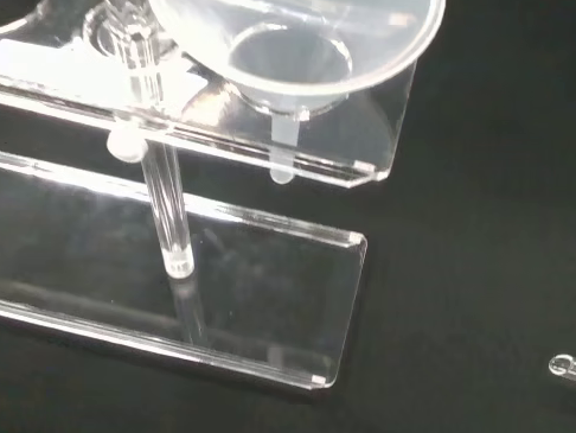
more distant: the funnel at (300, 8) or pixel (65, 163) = pixel (65, 163)
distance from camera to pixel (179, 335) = 38.8 centimetres
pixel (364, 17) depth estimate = 24.1 centimetres
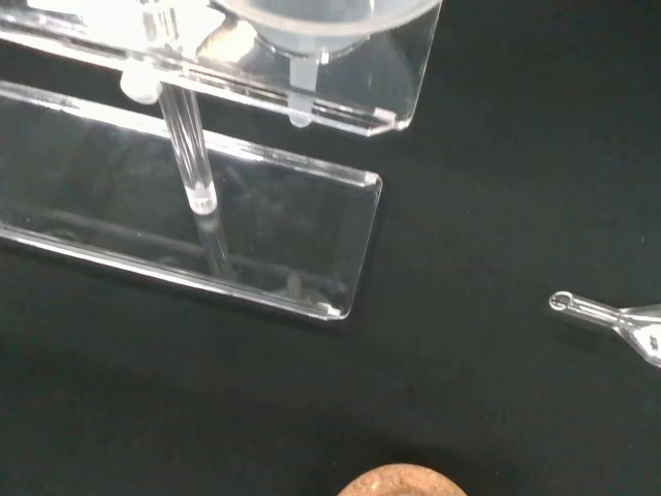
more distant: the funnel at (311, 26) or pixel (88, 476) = pixel (88, 476)
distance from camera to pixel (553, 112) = 41.9 centimetres
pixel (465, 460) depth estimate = 32.8 centimetres
